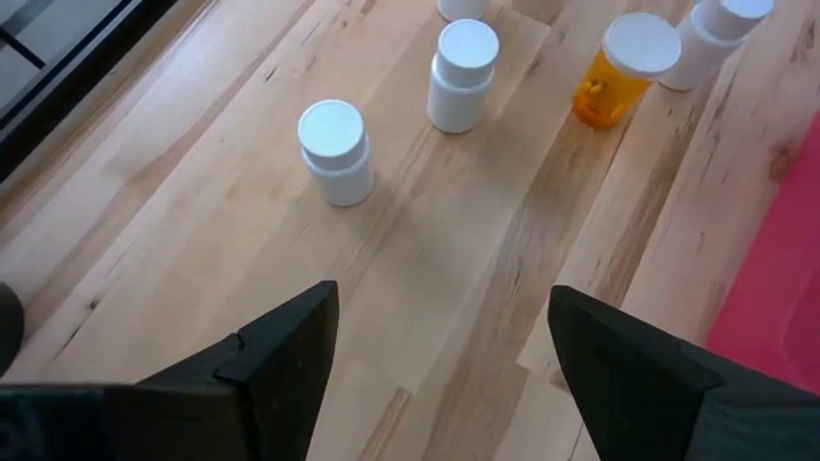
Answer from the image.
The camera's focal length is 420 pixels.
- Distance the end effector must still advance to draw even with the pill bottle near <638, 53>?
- 17.3 centimetres
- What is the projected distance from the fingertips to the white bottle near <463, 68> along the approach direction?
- 15.8 centimetres
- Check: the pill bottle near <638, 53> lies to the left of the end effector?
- nope
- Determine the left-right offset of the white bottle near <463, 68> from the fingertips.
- right: 1.8 centimetres
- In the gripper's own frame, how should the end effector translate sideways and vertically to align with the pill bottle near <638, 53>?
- right: 12.5 centimetres, up: 7.4 centimetres
